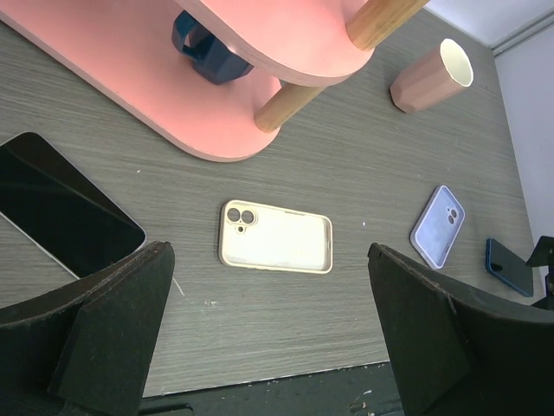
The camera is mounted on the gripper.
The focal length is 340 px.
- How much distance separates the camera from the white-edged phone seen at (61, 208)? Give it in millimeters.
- 306 mm
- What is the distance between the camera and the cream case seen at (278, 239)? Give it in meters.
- 0.415 m
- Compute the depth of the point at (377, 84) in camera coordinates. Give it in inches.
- 23.2 in
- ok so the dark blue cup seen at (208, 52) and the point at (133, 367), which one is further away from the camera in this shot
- the dark blue cup seen at (208, 52)
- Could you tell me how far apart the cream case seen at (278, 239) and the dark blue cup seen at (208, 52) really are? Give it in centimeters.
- 21.9 cm
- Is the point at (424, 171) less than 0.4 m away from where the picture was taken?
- no
